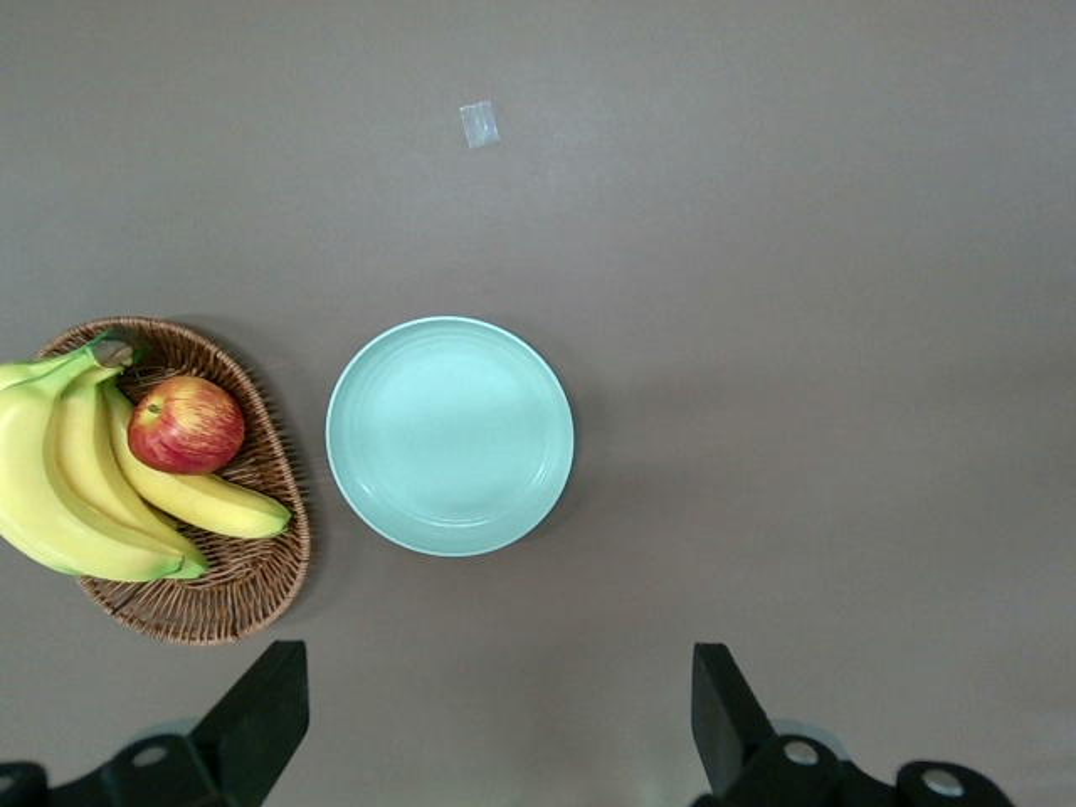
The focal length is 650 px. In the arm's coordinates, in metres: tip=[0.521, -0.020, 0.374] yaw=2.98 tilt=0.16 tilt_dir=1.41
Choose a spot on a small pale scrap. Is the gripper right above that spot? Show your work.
Small pale scrap: at (479, 125)
Going straight down, the gripper lands at: (530, 374)
Error right in the picture ≈ -0.034 m
Error up in the picture ≈ 0.190 m
Picture right, in the arm's axes = (cos(yaw), sin(yaw)) = (cos(2.98), sin(2.98)) = (-0.987, 0.161)
Picture up, in the arm's axes = (-sin(yaw), cos(yaw)) = (-0.161, -0.987)
Move = error right · picture right + error up · picture up = -0.034 · (-0.987, 0.161) + 0.190 · (-0.161, -0.987) = (0.003, -0.193) m
Target = tip + move = (0.521, -0.020) + (0.003, -0.193) = (0.524, -0.213) m
Length of the move = √(0.003² + (-0.193)²) = 0.193 m
Lined up (within 0.02 m)? 0.193 ≥ 0.02, so no
